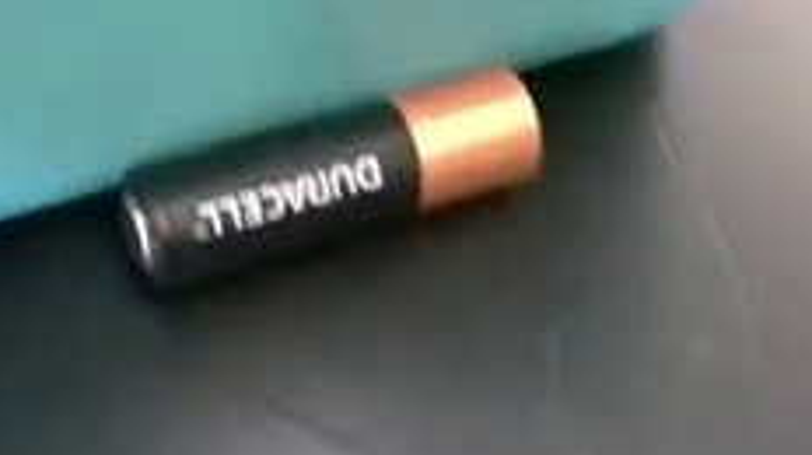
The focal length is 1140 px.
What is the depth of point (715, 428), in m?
0.116
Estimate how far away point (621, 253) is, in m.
0.127
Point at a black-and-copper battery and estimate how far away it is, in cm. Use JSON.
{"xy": [239, 204], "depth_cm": 11.4}
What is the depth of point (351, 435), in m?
0.111
